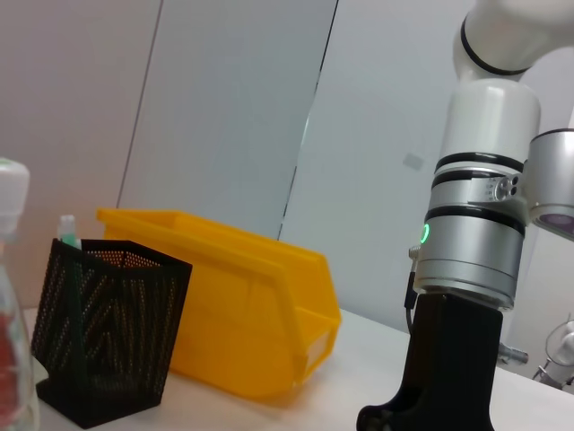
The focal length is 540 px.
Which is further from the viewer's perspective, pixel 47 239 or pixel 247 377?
pixel 47 239

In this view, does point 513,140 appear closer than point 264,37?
Yes

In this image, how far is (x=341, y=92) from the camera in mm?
943

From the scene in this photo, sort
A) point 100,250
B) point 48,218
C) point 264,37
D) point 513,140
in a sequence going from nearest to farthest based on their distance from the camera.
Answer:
1. point 513,140
2. point 100,250
3. point 48,218
4. point 264,37

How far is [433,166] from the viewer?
2.879ft

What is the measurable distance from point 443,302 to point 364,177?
0.607 m

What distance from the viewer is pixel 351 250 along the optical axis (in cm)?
92.8

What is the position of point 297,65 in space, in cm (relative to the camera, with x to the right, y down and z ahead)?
(2.6, -24.7, 88.7)

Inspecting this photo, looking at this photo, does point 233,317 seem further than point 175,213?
No

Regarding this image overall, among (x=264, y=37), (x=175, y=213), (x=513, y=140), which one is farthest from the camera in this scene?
(x=264, y=37)

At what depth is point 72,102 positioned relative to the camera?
0.534 metres

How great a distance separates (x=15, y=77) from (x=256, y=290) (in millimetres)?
278

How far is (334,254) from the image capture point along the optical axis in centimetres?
94.0

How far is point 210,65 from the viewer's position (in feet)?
2.285

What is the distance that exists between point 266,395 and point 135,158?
0.306 metres

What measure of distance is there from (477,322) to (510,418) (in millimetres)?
329

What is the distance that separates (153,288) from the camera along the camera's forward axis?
379mm

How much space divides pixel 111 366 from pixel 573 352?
1.781m

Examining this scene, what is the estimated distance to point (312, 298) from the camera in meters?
0.566

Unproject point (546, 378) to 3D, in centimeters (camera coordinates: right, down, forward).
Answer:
(89.1, 54.0, 185.4)

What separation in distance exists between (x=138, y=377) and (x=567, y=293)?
2.298 metres

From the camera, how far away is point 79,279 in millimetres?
368

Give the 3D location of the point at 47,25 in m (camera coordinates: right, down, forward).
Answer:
(-0.207, -0.171, 0.490)
